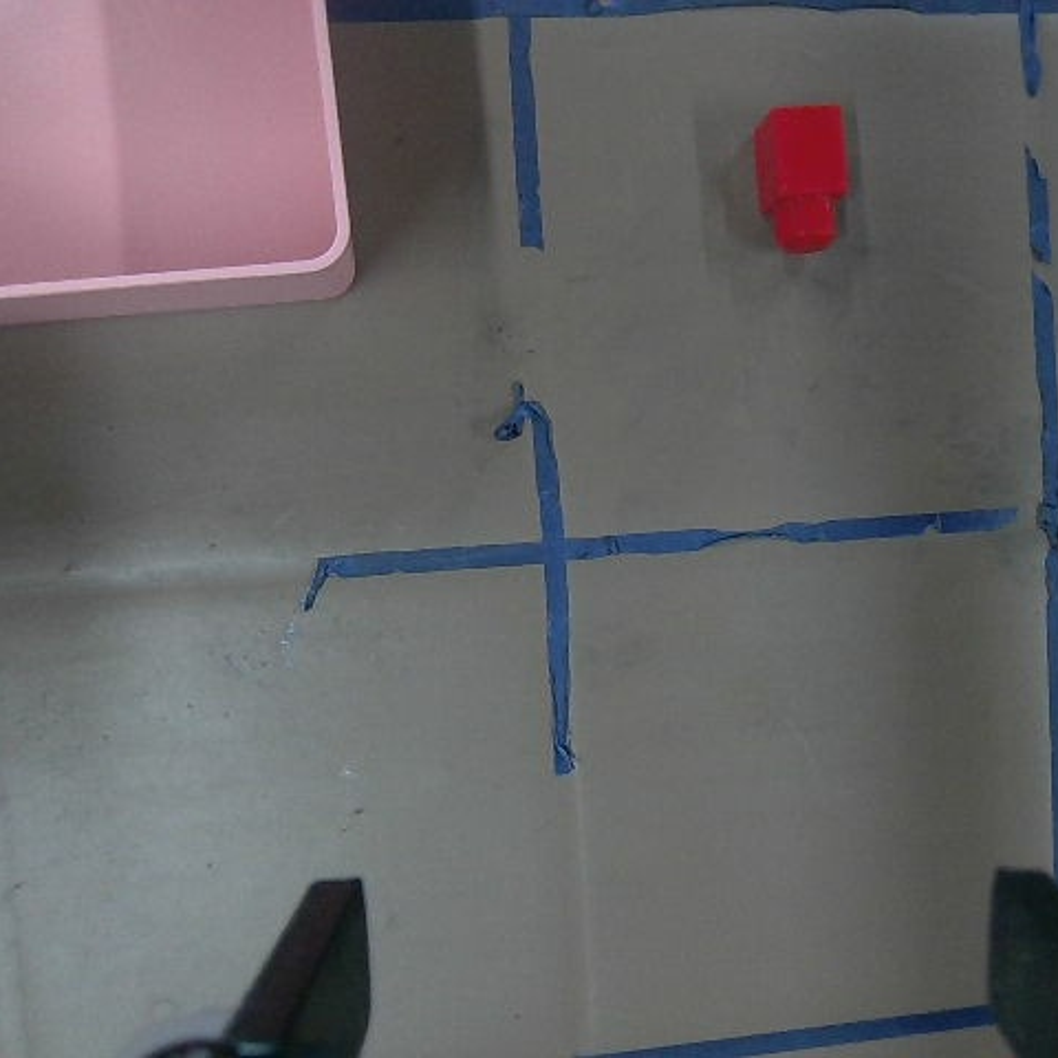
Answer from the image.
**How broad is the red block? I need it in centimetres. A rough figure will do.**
4

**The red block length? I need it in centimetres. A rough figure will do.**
6

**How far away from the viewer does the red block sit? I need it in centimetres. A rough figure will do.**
43

